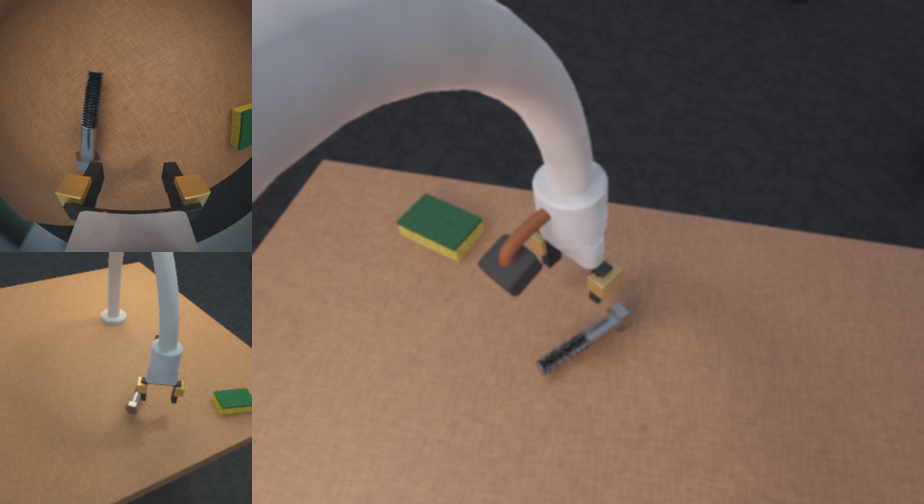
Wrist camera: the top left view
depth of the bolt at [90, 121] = 5.0 inches.
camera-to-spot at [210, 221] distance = 55.2 inches.
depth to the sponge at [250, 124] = 4.1 inches.
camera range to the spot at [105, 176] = 7.1 inches.
